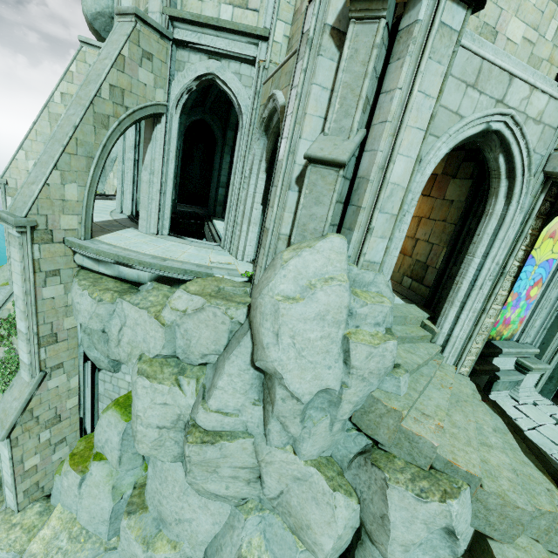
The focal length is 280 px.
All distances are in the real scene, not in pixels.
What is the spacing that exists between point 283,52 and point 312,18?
4165 mm

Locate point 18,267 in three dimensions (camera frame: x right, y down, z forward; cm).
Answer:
(-701, -32, 752)

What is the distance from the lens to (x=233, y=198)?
10.4 m

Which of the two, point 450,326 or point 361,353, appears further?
point 450,326

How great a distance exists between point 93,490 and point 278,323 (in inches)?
359

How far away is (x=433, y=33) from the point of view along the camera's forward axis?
169 inches

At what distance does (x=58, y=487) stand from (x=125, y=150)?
13211 millimetres

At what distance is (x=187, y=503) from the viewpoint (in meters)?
7.58

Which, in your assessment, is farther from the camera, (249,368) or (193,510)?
(193,510)

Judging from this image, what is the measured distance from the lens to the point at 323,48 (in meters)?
5.14

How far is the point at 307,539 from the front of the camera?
18.6 ft

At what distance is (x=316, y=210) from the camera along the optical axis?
5.39 meters

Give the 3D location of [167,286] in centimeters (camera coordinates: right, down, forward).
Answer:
(-324, 22, 814)

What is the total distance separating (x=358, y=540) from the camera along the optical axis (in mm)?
5926

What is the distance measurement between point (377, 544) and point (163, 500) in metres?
5.92

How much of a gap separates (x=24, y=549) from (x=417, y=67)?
16.4 meters

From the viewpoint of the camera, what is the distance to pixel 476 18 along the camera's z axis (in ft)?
16.5

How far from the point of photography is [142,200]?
10516 mm

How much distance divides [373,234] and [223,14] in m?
8.93

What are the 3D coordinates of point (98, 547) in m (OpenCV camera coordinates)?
(-5.74, 8.54, 8.89)

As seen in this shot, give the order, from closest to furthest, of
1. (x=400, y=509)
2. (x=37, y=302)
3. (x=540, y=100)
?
(x=400, y=509)
(x=540, y=100)
(x=37, y=302)

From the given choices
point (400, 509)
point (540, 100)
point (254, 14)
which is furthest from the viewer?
point (254, 14)

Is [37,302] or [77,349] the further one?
[77,349]
